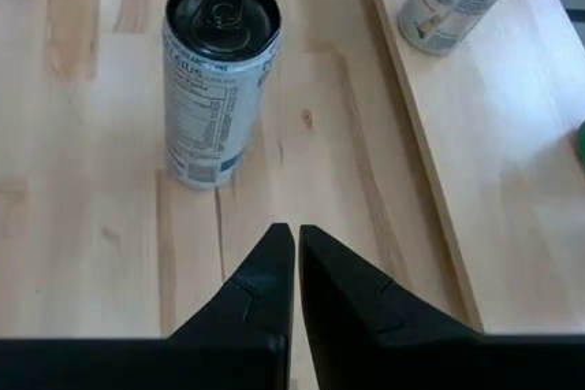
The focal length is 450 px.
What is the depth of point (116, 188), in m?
0.32
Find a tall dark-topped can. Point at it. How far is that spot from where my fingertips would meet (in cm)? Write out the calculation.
Where the fingertips would meet: pixel (306, 248), depth ≈ 10.9 cm
Tall dark-topped can: pixel (220, 26), depth ≈ 20.6 cm
Ahead = object depth − fingertip depth = 20.6 − 10.9 = 9.7 cm
Right of the fingertips ≈ -3.0 cm
Down from the fingertips ≈ -8.6 cm
Total distance = √(ahead² + right² + down²) = √(9.7² + (-3.0)² + (-8.6)²) = 13.3 cm
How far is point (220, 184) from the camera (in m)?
0.34
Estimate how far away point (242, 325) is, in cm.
6.1
